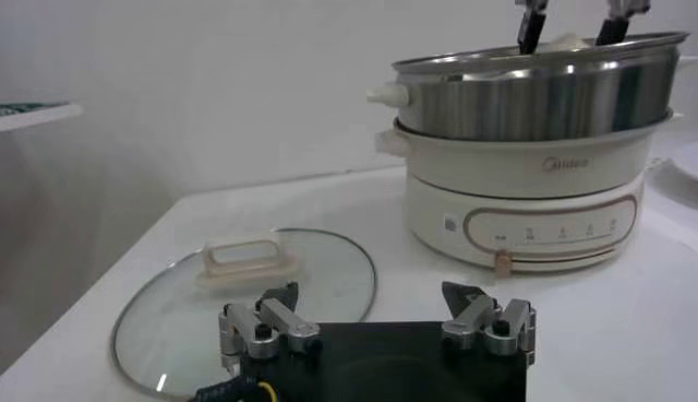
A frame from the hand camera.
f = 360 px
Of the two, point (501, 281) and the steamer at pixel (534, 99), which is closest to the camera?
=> The steamer at pixel (534, 99).
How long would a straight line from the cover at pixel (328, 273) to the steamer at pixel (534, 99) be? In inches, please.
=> 11.0 inches.
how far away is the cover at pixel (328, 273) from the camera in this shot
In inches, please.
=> 16.8 inches.
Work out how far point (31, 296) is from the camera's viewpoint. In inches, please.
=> 32.3 inches.
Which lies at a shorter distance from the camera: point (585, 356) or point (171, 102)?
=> Point (585, 356).
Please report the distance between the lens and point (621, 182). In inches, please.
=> 13.6 inches.
